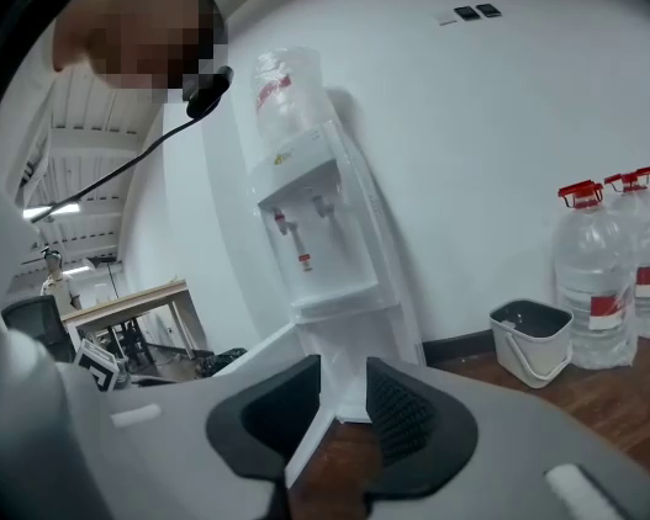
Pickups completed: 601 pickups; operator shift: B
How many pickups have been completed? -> 601 pickups
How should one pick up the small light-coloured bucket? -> Lift it by its handle and keep it upright so that nothing inside spills.
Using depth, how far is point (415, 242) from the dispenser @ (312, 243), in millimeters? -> approximately 365mm
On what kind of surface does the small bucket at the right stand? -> It stands on a brown, wood-look floor.
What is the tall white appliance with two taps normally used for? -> Dispensing drinking water
